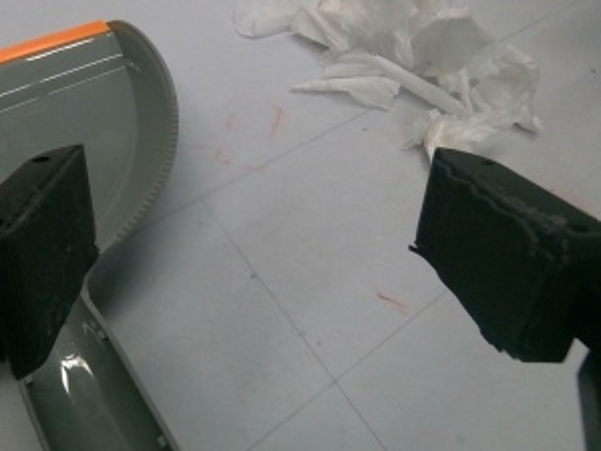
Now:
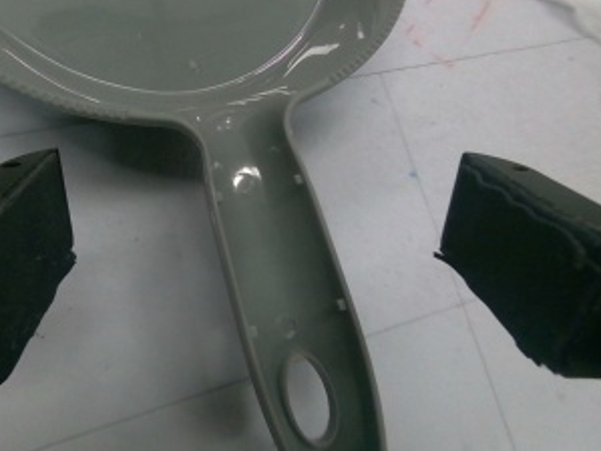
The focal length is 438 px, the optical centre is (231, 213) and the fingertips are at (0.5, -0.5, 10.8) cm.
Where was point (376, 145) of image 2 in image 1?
[213, 262]
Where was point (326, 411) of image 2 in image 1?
out of view
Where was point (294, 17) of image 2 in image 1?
[114, 178]
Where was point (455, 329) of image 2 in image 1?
[334, 409]
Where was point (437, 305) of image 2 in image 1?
[310, 392]
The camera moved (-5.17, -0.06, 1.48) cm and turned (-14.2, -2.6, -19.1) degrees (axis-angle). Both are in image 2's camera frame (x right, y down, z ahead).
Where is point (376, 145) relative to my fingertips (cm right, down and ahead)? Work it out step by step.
Same point in image 1: (213, 262)
Lens distortion: small
With the camera's turn undone = (213, 262) rotated by (14.2, 2.6, 19.1) degrees = (236, 150)
Parallax in x = 236 − 376 = -140 px
Pixels from centre = 236 − 231 = 5 px
Depth = (focal length × move right − pixels from centre × move ahead) / parallax = (438 × (-5.17) − 5 × 1.48) / (-140) = (-2264.46 − 7.4) / (-140) = -2271.86 / (-140) = 16.2 cm
Right of the camera = (x − centre x) × depth / focal length = (376 − 231) × 16.2 / 438 = 5.4 cm
Down from the camera = (y − centre y) × depth / focal length = (145 − 213) × 16.2 / 438 = -2.5 cm
From the fingertips = (right, down, depth) − fingertips = (5.4, -2.5, 16.2) − (0.5, -0.5, 10.8) = (4.9, -2.0, 5.4) cm
Would the fingertips close on that exact spot? no
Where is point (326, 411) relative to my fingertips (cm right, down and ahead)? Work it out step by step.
Same point in image 1: out of view, so can't triangulate
Depth by eye ≈ 13.5 cm
Right of the camera = (x − centre x) × depth / focal length = (326 − 231) × 13.5 / 438 = 2.9 cm
Down from the camera = (y − centre y) × depth / focal length = (411 − 213) × 13.5 / 438 = 6.1 cm
From the fingertips = (right, down, depth) − fingertips = (2.9, 6.1, 13.5) − (0.5, -0.5, 10.8) = (2.4, 6.6, 2.7) cm
Would the fingertips close on that exact spot? no
